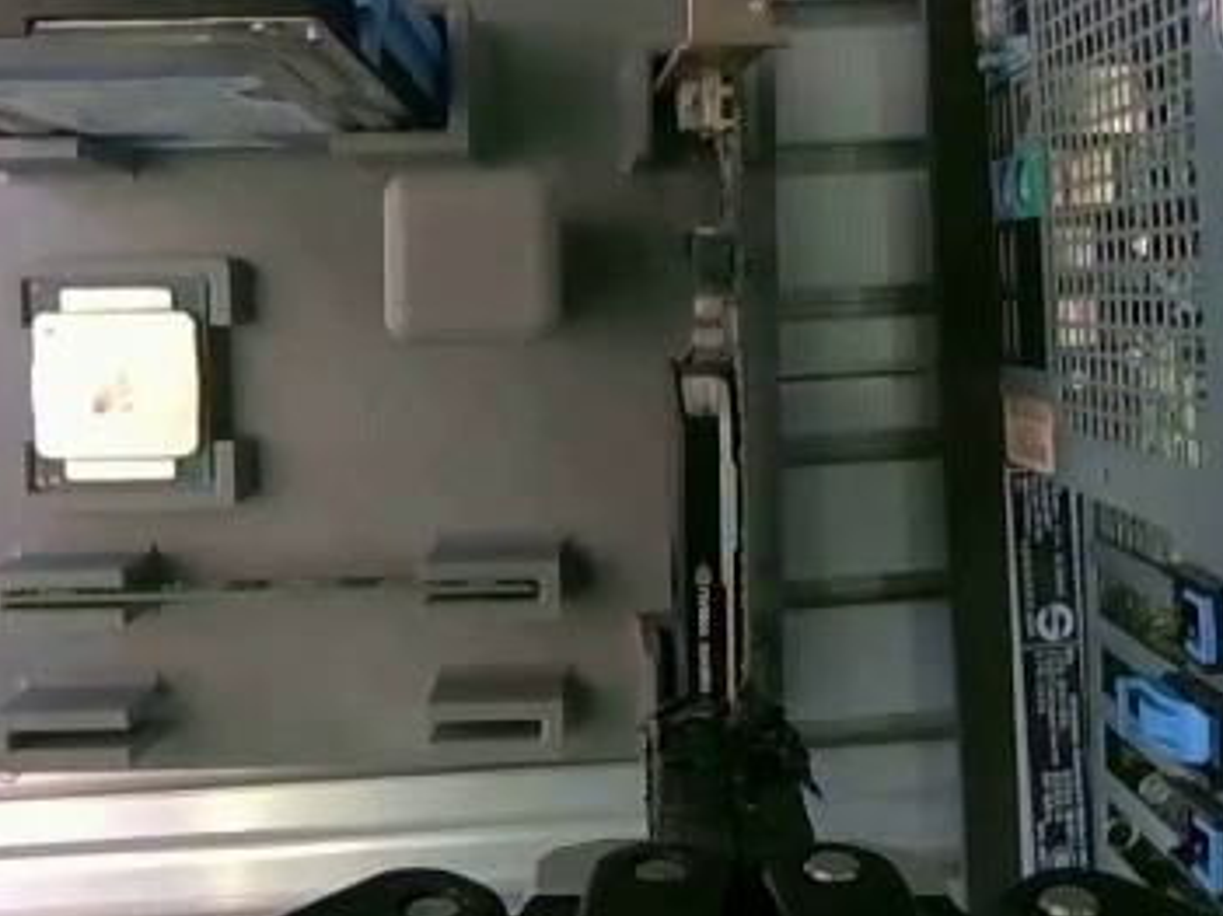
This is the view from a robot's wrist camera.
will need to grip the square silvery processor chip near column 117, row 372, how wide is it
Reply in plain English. In reality, the square silvery processor chip near column 117, row 372 is 4.3 cm wide.
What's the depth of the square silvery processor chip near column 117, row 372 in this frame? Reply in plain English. The range from the camera to the square silvery processor chip near column 117, row 372 is 35.1 cm.
